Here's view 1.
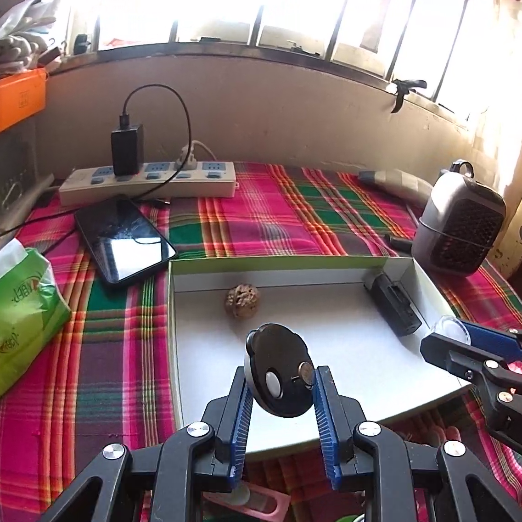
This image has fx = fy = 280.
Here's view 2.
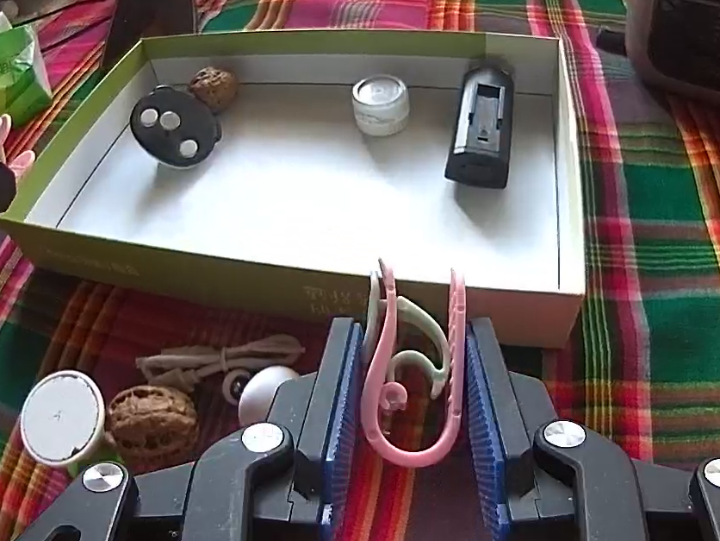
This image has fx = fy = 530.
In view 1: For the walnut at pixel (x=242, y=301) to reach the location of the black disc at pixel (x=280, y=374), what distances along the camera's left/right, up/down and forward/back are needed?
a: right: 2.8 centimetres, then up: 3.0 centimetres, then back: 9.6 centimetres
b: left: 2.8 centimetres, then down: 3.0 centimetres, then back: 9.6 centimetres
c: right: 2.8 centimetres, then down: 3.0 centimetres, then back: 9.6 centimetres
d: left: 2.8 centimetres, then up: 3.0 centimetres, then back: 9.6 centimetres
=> c
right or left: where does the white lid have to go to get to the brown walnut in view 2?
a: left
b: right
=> a
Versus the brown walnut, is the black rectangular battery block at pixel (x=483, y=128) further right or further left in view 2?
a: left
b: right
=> b
